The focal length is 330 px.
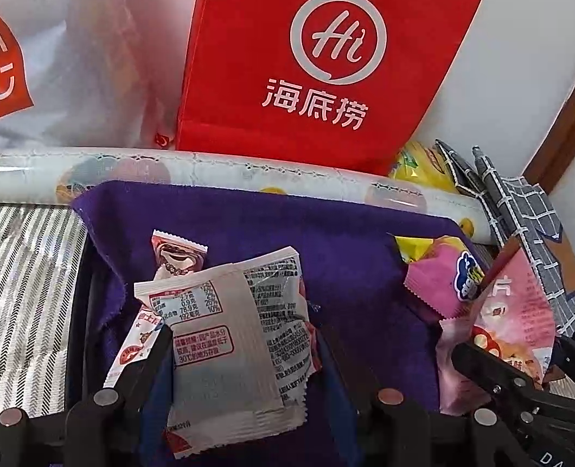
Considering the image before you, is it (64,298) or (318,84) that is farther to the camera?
(318,84)

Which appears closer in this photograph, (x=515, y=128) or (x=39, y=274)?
(x=39, y=274)

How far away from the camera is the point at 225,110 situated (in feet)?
0.865

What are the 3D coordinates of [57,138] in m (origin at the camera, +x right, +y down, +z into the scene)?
(-0.167, -0.074, 0.197)

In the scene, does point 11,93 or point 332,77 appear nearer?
point 11,93

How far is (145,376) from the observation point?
7.9 centimetres

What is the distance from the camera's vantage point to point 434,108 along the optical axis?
0.431m

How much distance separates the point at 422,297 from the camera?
198mm

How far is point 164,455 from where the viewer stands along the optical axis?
11.9cm

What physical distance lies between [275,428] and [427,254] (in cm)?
16.0

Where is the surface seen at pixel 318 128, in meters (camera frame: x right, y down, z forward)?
(0.029, -0.095, 0.292)

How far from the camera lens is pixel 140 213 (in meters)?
0.203

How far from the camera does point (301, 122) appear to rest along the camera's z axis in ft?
0.936

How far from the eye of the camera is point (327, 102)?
27.5 centimetres

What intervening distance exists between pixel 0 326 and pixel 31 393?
4.7 centimetres

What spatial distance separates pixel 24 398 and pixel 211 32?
10.53 inches

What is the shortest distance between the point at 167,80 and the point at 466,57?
0.398 meters
